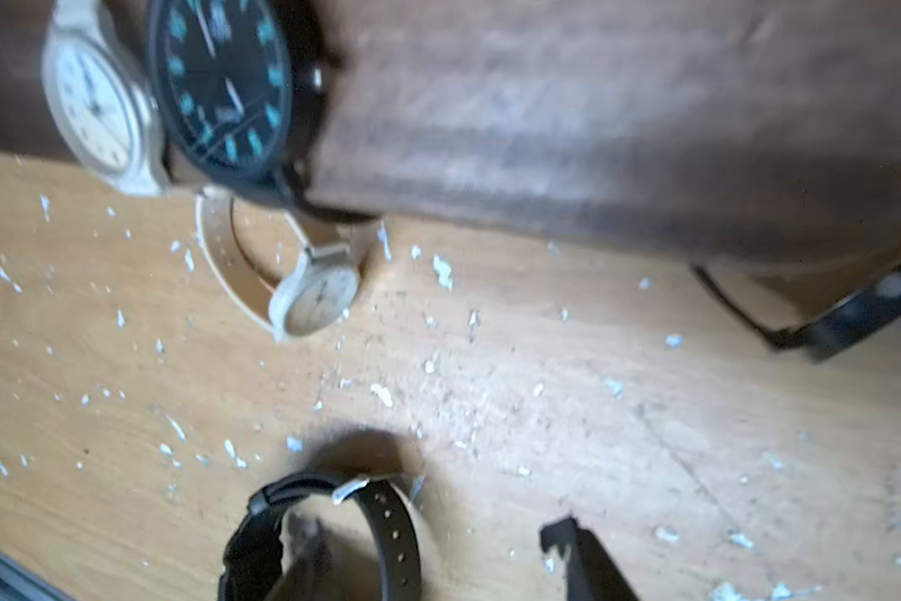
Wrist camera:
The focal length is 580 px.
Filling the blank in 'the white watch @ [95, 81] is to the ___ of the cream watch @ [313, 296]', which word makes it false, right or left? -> Right.
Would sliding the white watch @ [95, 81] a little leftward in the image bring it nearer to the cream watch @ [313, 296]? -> No.
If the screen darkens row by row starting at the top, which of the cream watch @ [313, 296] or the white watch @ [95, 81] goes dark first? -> The white watch.
